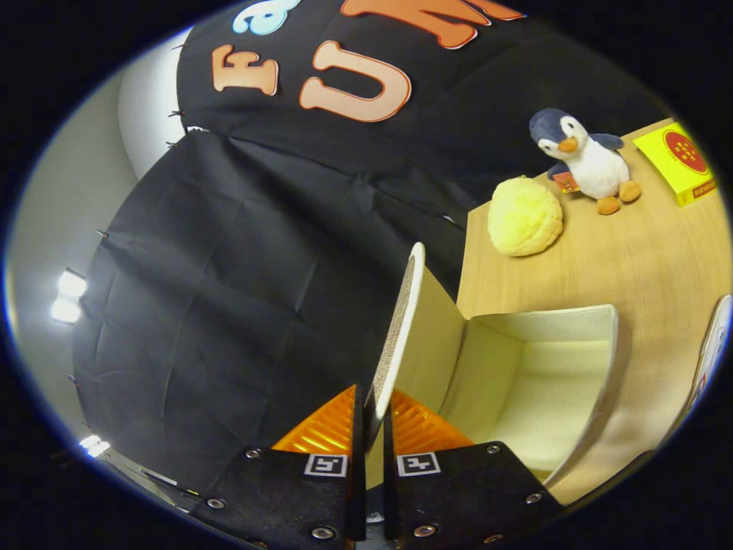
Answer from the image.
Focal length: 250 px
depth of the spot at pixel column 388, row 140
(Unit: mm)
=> 703mm.
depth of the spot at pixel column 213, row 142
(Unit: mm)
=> 807mm.
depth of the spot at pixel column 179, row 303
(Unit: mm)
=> 680mm.
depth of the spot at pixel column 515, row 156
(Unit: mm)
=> 546mm.
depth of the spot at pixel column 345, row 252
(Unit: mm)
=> 883mm.
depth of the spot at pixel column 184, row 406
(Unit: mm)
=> 586mm.
